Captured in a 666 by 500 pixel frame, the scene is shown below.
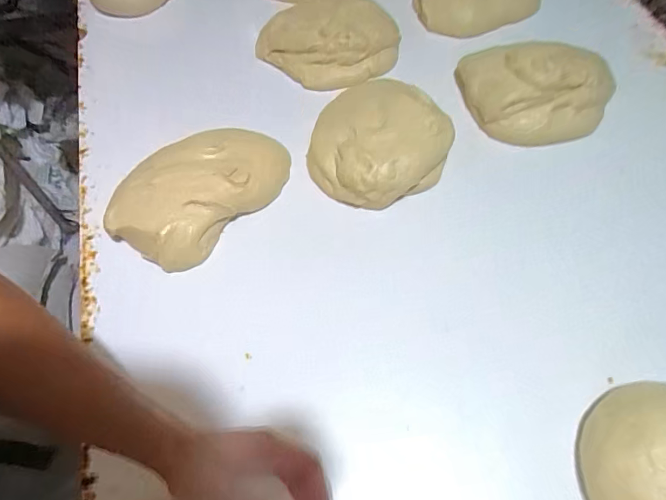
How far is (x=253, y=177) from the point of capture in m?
0.582

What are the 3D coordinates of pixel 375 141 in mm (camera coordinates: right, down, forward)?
(58, -148, 587)

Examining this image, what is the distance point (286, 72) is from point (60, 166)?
1.280 metres

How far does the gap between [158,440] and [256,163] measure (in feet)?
1.172

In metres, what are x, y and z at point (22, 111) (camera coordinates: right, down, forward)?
(-1.050, -0.468, 1.458)

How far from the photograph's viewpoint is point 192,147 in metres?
0.601

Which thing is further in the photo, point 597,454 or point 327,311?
point 327,311

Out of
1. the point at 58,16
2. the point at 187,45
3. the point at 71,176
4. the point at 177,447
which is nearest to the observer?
the point at 177,447

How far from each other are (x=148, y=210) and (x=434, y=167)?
1.260 ft

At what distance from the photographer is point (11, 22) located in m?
1.087

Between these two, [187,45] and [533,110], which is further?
[187,45]

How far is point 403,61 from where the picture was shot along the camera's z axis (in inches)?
30.53

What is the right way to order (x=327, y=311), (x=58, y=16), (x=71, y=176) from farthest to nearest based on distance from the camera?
(x=71, y=176), (x=58, y=16), (x=327, y=311)

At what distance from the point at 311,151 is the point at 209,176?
146mm

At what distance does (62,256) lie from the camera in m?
1.484

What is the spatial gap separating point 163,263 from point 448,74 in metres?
0.565

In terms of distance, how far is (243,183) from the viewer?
1.893ft

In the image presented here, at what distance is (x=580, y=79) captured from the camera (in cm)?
59.7

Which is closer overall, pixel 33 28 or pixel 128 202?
pixel 128 202

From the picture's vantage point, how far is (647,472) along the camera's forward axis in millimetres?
374

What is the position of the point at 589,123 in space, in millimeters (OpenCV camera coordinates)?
(361, -177, 606)

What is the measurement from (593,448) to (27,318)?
0.504m

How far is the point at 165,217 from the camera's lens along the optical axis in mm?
558
